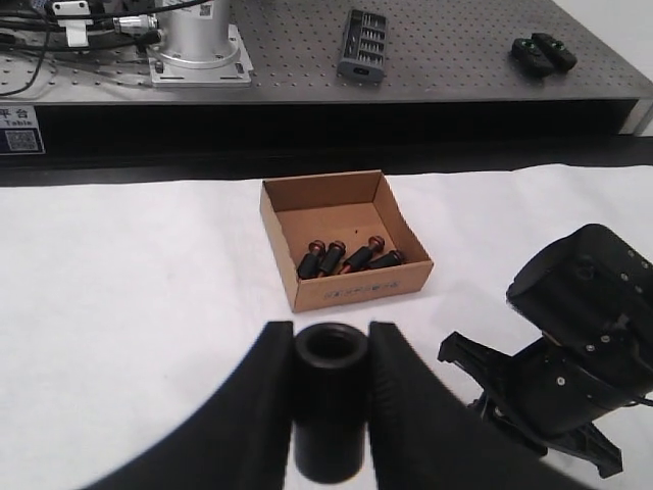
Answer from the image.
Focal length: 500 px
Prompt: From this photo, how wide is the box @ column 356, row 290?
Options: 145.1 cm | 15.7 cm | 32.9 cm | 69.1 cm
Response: 15.7 cm

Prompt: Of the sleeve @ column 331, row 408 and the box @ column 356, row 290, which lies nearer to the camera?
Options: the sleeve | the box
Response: the sleeve

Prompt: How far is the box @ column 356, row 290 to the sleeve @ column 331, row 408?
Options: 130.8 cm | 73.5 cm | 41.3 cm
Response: 41.3 cm

